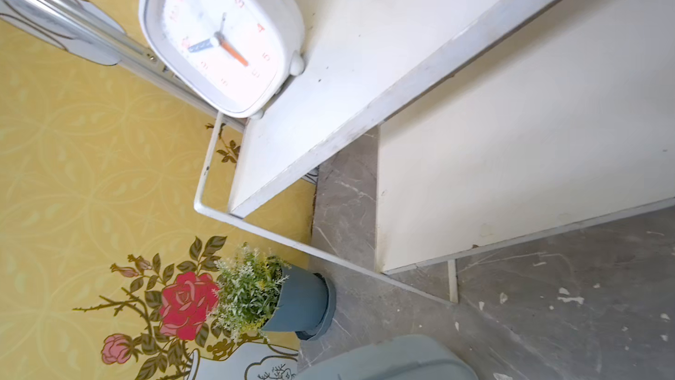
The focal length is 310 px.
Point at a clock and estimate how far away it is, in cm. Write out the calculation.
Location: (223, 25)
Endpoints: (144, 34), (304, 34)
Span in the image = 304 - 144 = 160 px
Real span ≈ 11.2 cm
Distance = focal length * real span / span in the image = 310 * 11.2 / 160 = 21.7 cm
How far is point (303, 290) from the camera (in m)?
0.596
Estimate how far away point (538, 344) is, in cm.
34.9
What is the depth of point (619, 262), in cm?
32.0
